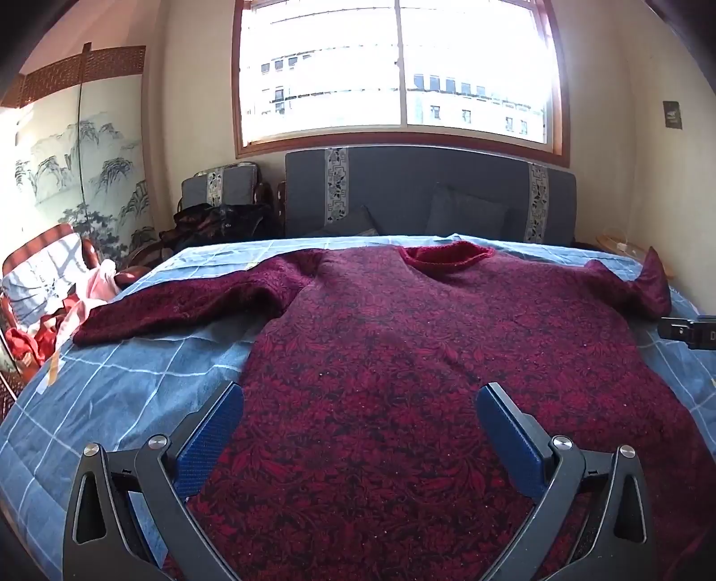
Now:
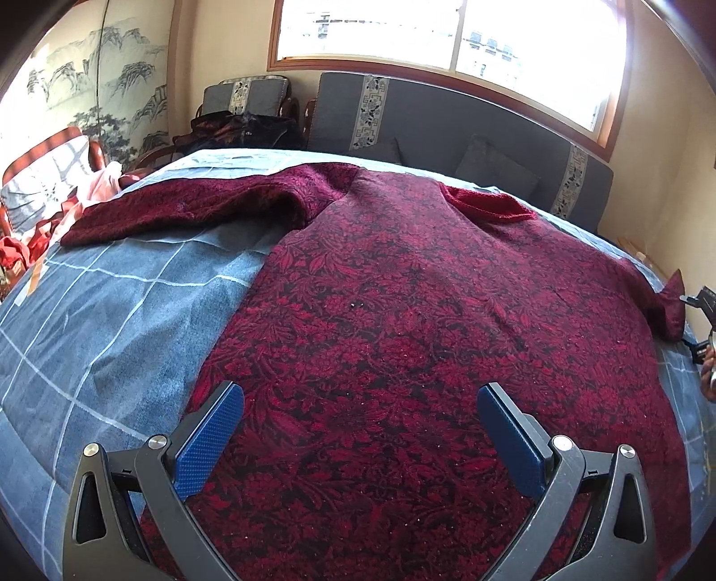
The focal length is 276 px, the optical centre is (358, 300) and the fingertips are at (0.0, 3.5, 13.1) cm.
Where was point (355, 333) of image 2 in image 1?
[323, 396]
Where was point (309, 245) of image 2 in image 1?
[284, 331]
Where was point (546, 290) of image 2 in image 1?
[503, 321]
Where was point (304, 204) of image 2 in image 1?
[277, 296]
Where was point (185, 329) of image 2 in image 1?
[194, 409]
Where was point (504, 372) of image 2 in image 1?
[455, 405]
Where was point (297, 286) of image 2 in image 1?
[277, 366]
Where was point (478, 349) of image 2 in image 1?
[429, 391]
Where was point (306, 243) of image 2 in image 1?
[282, 330]
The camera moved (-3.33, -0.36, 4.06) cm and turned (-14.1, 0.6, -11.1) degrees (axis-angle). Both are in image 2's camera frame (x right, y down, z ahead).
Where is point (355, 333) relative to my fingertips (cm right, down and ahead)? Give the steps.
Match in image 1: (323, 396)
Lens distortion: small
With the camera's turn undone = (323, 396) rotated by (14.1, -0.6, 11.1) degrees = (311, 317)
Disparity in x = 311 - 355 = -44 px
Pixels from centre = 311 - 358 = -47 px
Depth = (focal length · move right - pixels from centre · move ahead) / disparity = (276 · (-3.33) - (-47) · 4.06) / (-44) = (-919.08 - (-190.82)) / (-44) = -728.26 / (-44) = 16.6 cm
Right of the camera = (x - centre x) · depth / focal length = (355 - 358) · 16.6 / 276 = -0.2 cm
Down from the camera = (y - centre y) · depth / focal length = (333 - 300) · 16.6 / 276 = 2.0 cm
Offset = (right, down, depth) - fingertips = (-0.2, 2.0, 16.6) - (0.0, 3.5, 13.1) = (-0.2, -1.5, 3.5) cm
Between the fingers? no
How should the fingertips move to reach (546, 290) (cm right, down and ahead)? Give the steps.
Match in image 1: (503, 321)
Lens distortion: too large to triangulate
Estimated depth ≈ 21.3 cm
Right of the camera ≈ 17.5 cm
Down from the camera ≈ -0.9 cm
Offset = (right, down, depth) - fingertips = (17.5, -0.9, 21.3) - (0.0, 3.5, 13.1) = (17.5, -4.4, 8.2) cm
Between the fingers? no
